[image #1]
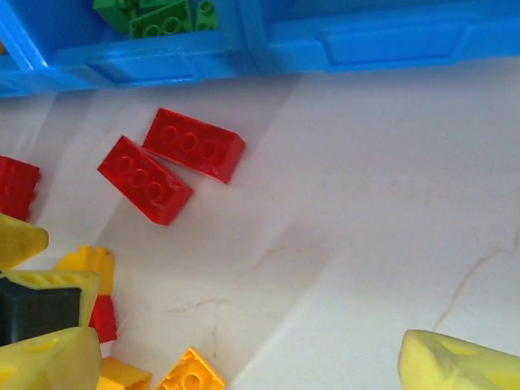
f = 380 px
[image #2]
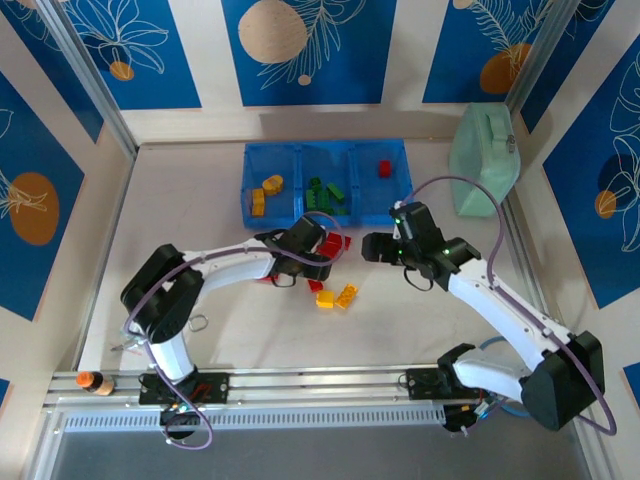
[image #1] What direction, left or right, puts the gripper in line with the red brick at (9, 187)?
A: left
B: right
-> A
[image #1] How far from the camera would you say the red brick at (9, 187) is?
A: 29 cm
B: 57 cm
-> A
